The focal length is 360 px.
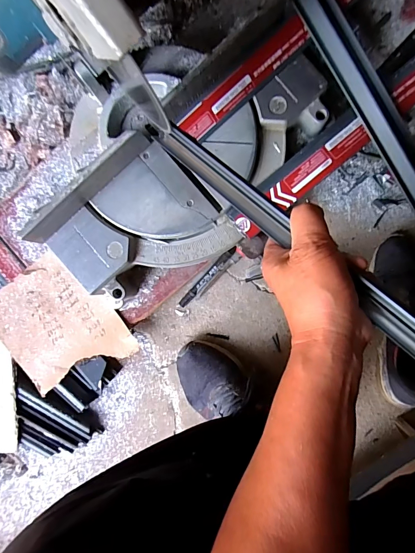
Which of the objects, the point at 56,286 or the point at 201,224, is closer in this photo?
the point at 201,224

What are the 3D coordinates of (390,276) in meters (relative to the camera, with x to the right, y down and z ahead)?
(0.301, 0.000, 0.584)

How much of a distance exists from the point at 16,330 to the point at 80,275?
18.2 centimetres

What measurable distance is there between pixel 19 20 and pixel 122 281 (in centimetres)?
36.1

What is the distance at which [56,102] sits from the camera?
0.586 m

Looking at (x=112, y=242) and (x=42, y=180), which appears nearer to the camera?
(x=112, y=242)

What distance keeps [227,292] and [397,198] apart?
1.116 ft

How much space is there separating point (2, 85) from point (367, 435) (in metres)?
0.901

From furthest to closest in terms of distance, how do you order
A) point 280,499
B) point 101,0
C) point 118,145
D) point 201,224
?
point 201,224
point 118,145
point 280,499
point 101,0

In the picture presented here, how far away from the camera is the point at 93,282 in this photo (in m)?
0.547

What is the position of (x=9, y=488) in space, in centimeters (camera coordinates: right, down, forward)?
(-37.3, 39.9, 67.0)

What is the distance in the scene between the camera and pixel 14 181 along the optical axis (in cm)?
64.0

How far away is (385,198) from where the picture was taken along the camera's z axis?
0.627m

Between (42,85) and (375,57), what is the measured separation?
1.807 feet

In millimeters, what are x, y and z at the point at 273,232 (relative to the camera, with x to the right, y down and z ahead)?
(63, -42, 341)

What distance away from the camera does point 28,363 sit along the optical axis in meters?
0.619

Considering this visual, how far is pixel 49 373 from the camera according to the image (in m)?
0.619

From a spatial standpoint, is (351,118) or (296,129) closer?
(351,118)

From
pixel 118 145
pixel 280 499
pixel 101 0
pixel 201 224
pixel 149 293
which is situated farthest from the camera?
pixel 149 293

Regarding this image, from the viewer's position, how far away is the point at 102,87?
503 millimetres

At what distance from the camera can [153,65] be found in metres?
0.524

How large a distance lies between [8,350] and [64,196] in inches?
12.56

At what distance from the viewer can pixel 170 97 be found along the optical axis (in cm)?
46.6
